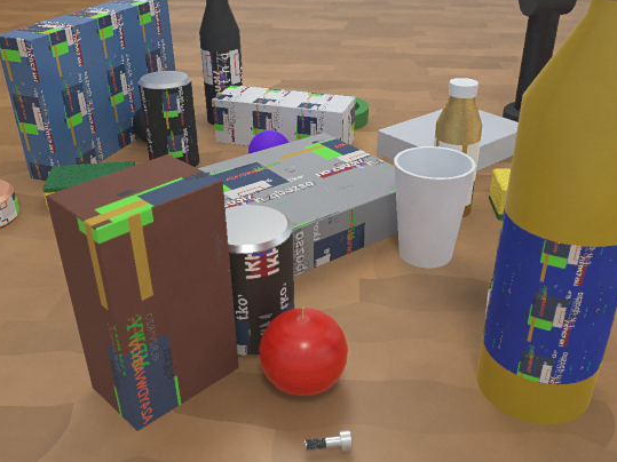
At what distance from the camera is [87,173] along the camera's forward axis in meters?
0.800

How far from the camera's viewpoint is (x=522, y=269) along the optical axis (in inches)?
16.97

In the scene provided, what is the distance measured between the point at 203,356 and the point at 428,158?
0.318 m

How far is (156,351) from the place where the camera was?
1.515 feet

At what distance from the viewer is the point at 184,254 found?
1.472ft

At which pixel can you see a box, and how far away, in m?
(84, 79), 0.844 m

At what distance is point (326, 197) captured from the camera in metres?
0.684

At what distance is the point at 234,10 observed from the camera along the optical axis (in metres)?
1.770

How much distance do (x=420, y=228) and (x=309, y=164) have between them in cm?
17.9

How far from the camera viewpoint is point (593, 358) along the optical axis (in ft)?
1.489

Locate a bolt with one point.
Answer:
(332, 441)

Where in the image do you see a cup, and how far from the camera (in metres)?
(430, 202), 0.617 metres

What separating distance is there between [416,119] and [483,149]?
0.123 meters

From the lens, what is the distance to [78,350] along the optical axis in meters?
0.558

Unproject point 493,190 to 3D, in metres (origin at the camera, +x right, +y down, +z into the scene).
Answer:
(0.220, -0.048, 0.769)

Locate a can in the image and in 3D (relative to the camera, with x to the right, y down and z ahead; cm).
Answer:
(169, 116), at (-17.4, -14.4, 82.0)

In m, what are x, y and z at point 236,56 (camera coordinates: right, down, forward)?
(-0.107, -0.260, 0.976)

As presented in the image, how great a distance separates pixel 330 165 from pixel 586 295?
388mm

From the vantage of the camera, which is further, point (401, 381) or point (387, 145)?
point (387, 145)
